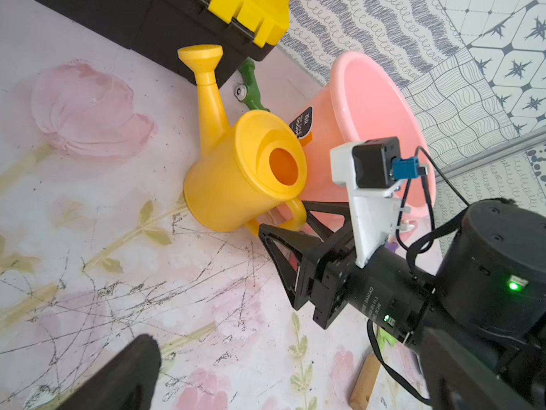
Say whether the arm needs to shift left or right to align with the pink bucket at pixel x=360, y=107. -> right
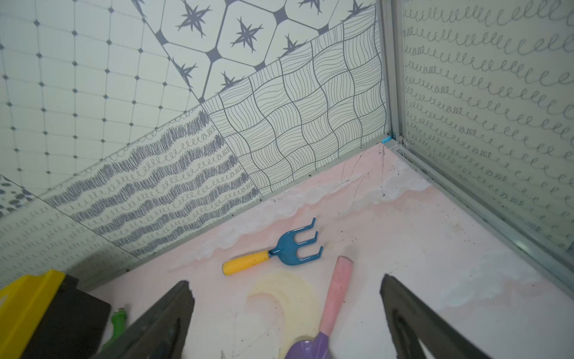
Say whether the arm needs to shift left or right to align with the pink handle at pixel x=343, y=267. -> right
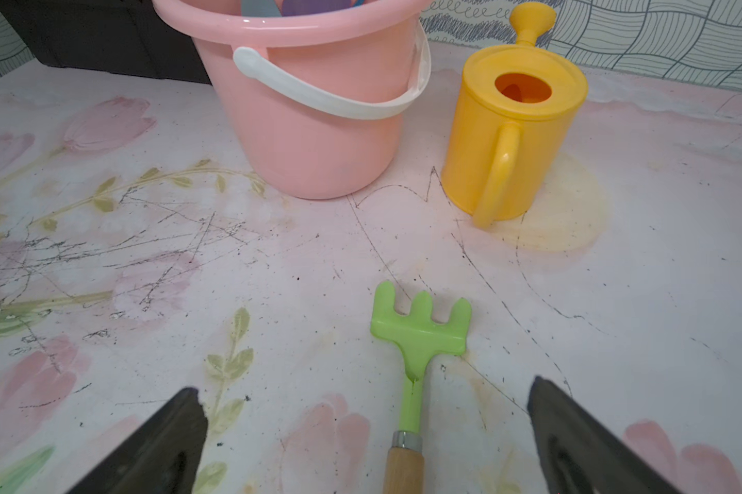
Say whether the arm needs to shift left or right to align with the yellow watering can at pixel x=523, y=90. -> right
